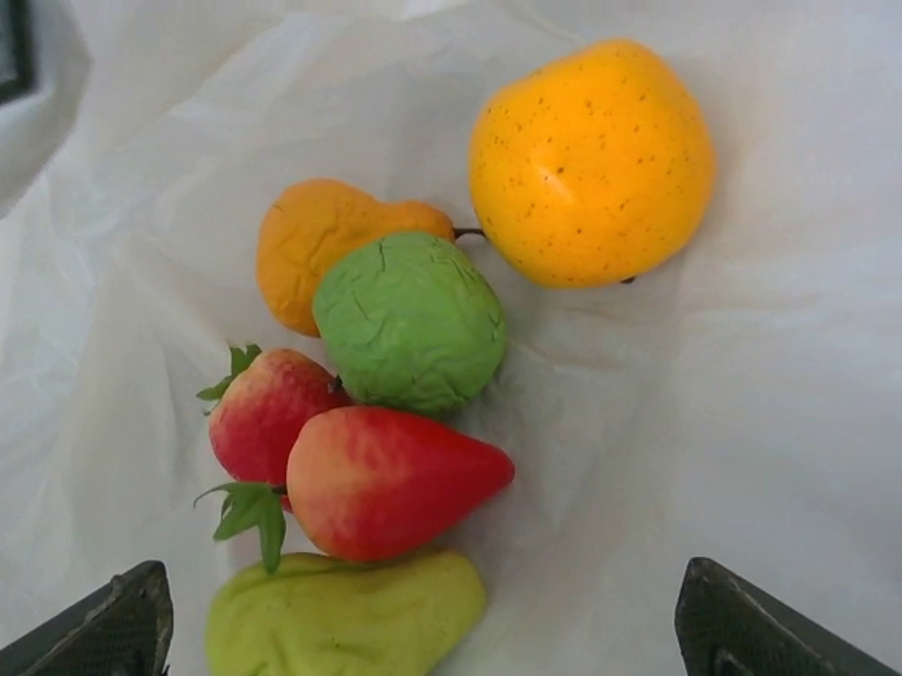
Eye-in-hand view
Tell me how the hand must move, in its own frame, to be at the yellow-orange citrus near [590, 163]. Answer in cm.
right by 4.7, up by 5.1, forward by 11.0
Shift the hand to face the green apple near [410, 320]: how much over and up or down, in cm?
left by 0.4, up by 0.2
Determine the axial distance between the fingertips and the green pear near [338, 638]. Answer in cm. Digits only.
4.9
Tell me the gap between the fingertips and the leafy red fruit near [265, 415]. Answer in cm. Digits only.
15.0
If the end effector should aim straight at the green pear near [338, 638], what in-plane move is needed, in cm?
left by 2.4, down by 6.8
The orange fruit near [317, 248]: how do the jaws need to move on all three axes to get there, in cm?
left by 4.1, up by 1.2, forward by 16.5
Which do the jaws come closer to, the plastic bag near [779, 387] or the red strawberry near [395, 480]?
red strawberry
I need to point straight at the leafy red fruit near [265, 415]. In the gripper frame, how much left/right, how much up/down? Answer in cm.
left by 6.0, down by 4.3
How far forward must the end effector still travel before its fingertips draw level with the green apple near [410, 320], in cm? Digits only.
11.4
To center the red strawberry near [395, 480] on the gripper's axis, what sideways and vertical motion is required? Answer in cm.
left by 0.8, down by 3.6
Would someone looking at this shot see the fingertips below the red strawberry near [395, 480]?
yes
